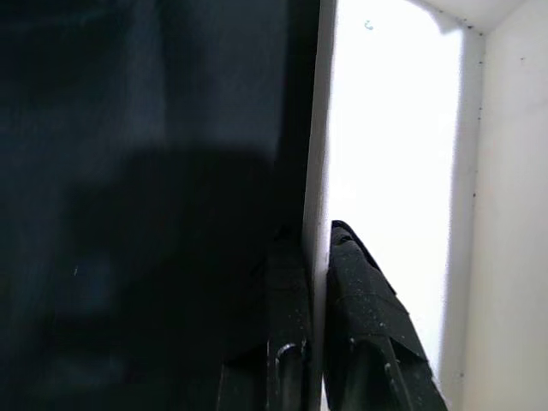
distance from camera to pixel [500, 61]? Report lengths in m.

0.155 meters, roughly.

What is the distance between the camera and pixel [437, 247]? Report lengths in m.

Approximately 0.148 meters.

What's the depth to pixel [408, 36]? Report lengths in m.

0.144 meters, roughly.

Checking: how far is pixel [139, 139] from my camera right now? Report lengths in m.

That's 0.112 meters.

